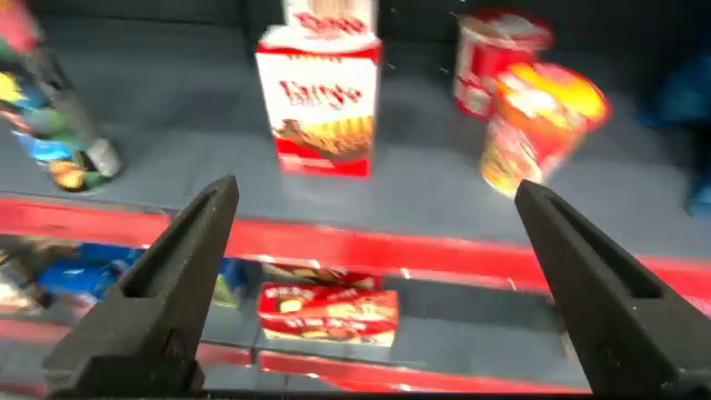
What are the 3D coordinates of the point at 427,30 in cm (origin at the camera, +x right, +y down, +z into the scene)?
(10.5, -24.0, 51.3)

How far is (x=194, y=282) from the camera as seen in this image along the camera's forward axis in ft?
0.292

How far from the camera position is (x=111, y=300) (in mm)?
74

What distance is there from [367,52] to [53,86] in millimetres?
267

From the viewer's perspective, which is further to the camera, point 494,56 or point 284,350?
point 284,350

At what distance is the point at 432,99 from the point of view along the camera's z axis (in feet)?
1.642

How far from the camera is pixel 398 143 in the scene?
437mm

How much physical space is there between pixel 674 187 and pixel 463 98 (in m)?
0.253

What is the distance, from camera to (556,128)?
30.3 centimetres

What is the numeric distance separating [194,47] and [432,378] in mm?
696

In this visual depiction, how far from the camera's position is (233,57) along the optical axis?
1.839 ft

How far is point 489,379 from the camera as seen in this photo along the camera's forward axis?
0.662 meters

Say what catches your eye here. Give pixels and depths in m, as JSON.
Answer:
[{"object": "red cups", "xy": [539, 117], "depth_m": 0.302}, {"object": "wafer box", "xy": [320, 95], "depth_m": 0.328}]

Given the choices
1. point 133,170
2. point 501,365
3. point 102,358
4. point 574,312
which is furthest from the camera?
point 501,365

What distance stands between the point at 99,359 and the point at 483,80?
0.455 metres

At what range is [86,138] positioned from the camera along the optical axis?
34.9 centimetres

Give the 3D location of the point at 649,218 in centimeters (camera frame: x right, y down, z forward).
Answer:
(30.2, 1.9, 36.7)

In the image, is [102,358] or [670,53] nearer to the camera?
[102,358]
